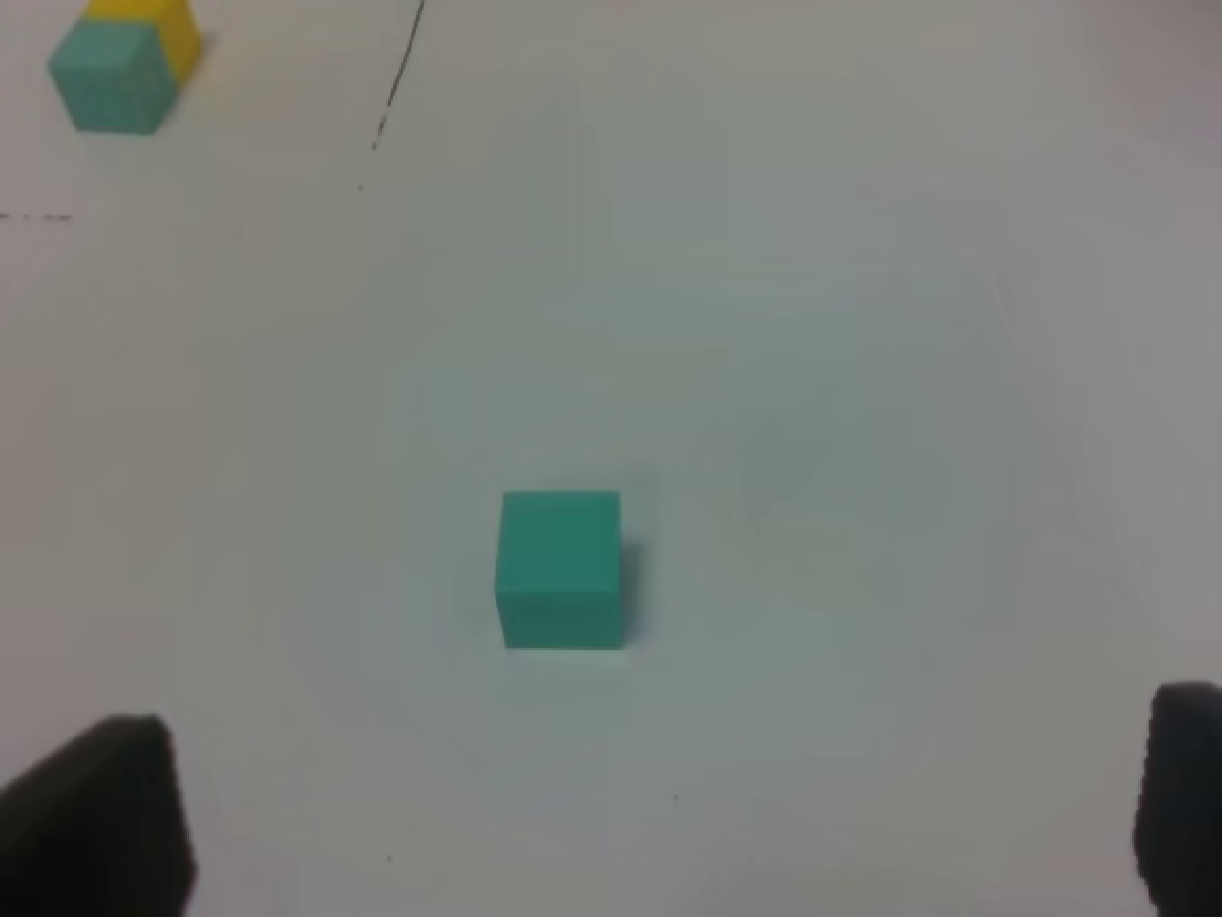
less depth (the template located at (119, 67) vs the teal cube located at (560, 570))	The teal cube
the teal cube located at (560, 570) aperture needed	4.0 centimetres
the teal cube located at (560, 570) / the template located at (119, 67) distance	34.2 centimetres
